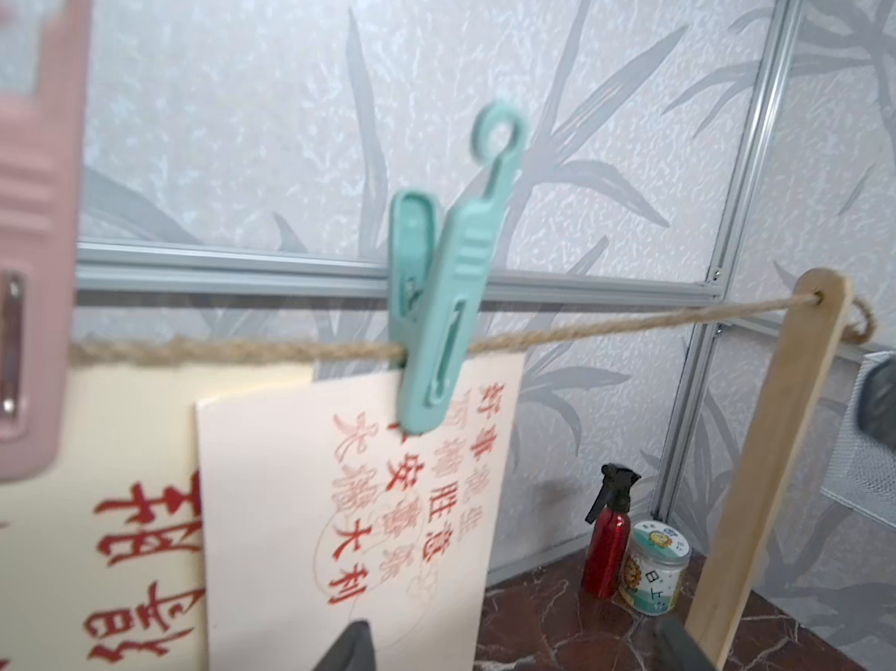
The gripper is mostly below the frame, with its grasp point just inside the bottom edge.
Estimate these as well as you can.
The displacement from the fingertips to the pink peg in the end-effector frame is 7.8 cm to the left, 6.0 cm up and 1.6 cm forward.
